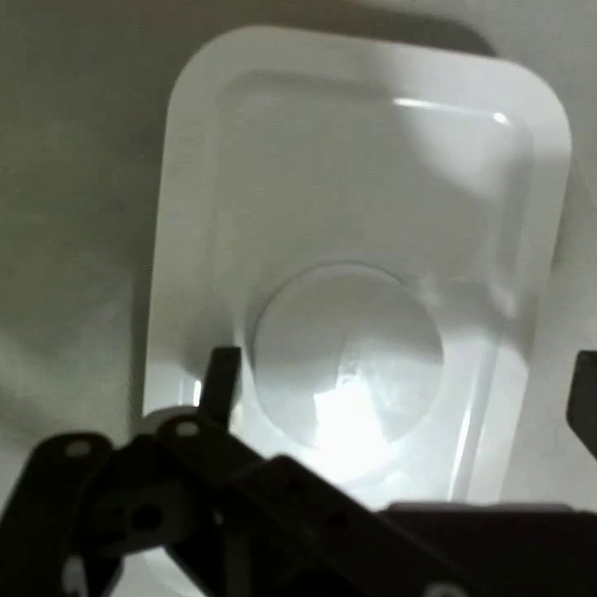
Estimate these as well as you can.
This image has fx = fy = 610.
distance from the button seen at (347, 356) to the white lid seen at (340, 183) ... 5.2 centimetres
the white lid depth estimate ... 18.3 centimetres
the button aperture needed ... 5.8 centimetres
